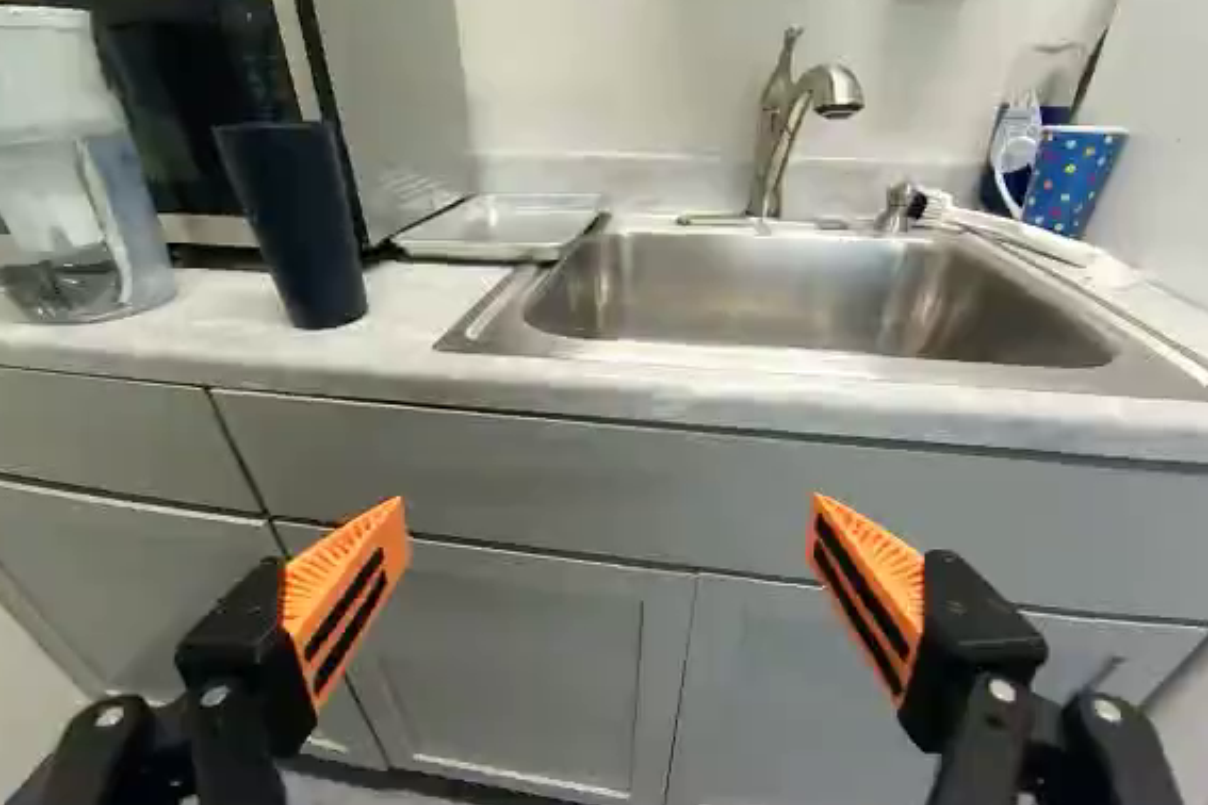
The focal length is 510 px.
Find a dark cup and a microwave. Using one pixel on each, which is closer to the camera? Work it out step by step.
Dark cup: at (282, 165), depth ≈ 38.9 cm
Microwave: at (231, 24), depth ≈ 45.9 cm
Depths: 38.9 < 45.9
Closer to the camera: dark cup
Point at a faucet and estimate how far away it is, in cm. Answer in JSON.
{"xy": [827, 88], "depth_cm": 53.6}
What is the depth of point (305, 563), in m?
0.138
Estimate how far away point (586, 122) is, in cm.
84.9
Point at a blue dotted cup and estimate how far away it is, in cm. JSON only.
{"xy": [1079, 154], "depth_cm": 60.6}
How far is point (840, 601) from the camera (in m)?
0.156
